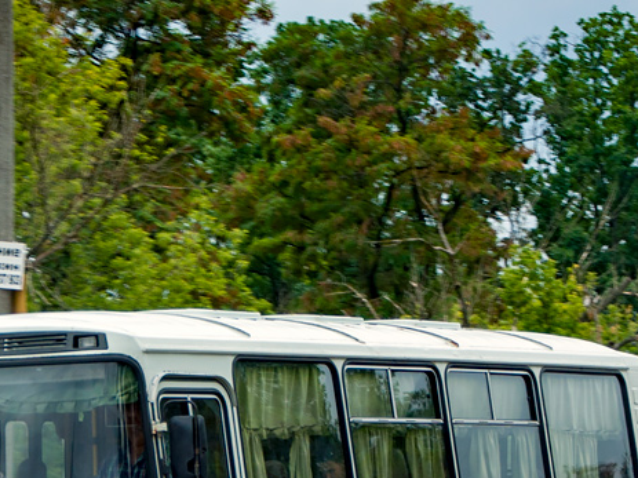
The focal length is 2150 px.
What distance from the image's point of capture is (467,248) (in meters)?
44.7

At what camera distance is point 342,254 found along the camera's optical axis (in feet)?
160

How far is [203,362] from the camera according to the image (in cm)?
1367

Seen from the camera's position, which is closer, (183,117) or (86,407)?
(86,407)

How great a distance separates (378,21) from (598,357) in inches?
1288

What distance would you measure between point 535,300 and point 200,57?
37.6ft

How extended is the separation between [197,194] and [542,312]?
31.4ft

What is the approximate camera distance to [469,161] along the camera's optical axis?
45.9 metres

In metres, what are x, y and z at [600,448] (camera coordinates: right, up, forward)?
(2.28, -1.70, 17.69)

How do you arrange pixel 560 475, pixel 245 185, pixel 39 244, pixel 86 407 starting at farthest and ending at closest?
1. pixel 245 185
2. pixel 39 244
3. pixel 560 475
4. pixel 86 407

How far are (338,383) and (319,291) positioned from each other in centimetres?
3187

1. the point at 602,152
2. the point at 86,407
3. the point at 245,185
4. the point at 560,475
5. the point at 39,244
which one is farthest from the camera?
the point at 602,152

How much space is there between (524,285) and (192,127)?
33.0 feet

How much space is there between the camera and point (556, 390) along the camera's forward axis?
17.4 metres

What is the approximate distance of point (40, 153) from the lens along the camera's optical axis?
28996 millimetres

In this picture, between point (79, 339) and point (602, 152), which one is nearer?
point (79, 339)

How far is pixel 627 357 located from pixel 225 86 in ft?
97.3

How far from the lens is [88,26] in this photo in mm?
48328

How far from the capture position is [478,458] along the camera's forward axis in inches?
638

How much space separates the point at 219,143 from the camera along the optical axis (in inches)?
2012

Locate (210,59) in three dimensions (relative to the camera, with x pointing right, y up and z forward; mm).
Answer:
(-2466, 4053, 48969)

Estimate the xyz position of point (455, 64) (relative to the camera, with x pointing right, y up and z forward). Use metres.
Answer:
(3.30, 4.26, 53.32)

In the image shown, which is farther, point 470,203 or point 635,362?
point 470,203
